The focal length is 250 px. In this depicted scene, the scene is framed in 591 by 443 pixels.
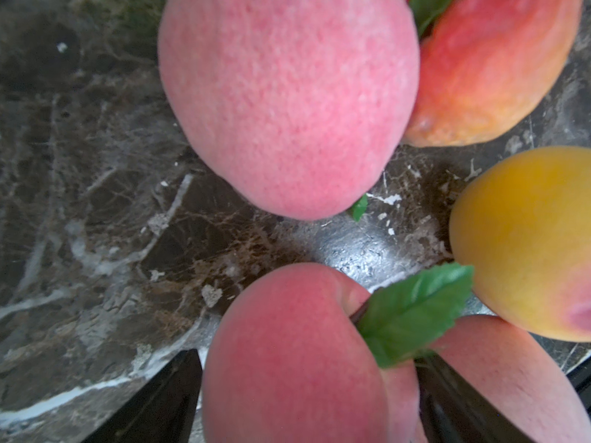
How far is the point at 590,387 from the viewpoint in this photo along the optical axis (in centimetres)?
20.3

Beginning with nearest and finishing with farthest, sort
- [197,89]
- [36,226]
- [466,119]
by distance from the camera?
[197,89] < [466,119] < [36,226]

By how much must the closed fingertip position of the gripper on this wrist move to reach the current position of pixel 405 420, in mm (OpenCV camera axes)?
(27, 3, -25)

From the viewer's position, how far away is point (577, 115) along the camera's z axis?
0.16 metres

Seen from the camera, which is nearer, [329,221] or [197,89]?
[197,89]

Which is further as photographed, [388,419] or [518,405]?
[518,405]

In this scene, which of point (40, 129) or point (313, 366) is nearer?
point (313, 366)

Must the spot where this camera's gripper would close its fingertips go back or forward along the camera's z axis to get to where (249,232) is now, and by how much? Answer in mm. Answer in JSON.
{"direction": "forward", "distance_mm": 28}

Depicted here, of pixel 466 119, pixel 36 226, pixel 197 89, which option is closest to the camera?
pixel 197 89

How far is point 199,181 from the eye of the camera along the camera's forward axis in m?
0.12

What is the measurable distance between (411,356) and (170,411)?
7.5 cm

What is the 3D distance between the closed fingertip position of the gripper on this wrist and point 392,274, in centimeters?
7.6

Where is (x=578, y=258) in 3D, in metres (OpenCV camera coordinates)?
(0.100, 0.012, 0.083)

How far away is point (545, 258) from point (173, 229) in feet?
0.50

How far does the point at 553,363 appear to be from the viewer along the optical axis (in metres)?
0.10

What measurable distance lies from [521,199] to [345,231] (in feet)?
0.25

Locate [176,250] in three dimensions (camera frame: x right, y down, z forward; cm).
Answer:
(-5.4, 1.2, 11.7)

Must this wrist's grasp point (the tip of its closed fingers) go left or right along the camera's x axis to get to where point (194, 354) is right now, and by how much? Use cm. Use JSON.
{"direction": "left", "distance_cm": 4.2}

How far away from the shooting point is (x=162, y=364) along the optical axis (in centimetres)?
12.2

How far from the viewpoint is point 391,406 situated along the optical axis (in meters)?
0.07

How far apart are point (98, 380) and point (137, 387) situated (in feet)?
0.05

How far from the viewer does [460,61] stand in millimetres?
74

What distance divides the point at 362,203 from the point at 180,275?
0.09 m

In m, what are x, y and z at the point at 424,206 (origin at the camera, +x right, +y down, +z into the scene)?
(0.076, -0.009, 0.144)

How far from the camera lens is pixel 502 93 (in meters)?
0.08

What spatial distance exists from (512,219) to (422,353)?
6.6cm

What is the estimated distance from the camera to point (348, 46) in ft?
0.17
